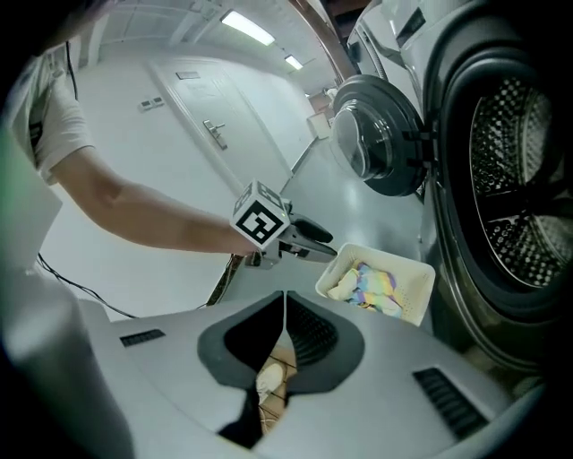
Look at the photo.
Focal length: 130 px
How far back from the lens is the spot at pixel x=380, y=259?
a. 49.7cm
b. 33.9cm
a
Relative to the camera, is the spot at pixel x=227, y=151 nearer than the spot at pixel x=177, y=126?
a. Yes
b. No
b
What's the distance to the spot at pixel x=178, y=154 from the camera position?
a. 78.7cm
b. 138.4cm
a
Let me know the depth of the spot at pixel x=235, y=277.
a. 104.3cm
b. 61.1cm
a
So how far is the spot at pixel x=380, y=259 from the spot at pixel x=178, y=154?
a. 218.4cm
b. 512.8cm
c. 142.5cm
d. 334.6cm
c
How far away does the spot at pixel x=352, y=191 sit from the point where this was shot?
a. 36.3cm
b. 64.4cm
c. 114.2cm
d. 20.5cm
c
Roughly how far is the spot at pixel x=235, y=277 from the spot at pixel x=227, y=151 in the actual scene?
a. 175.5cm
b. 117.8cm
b
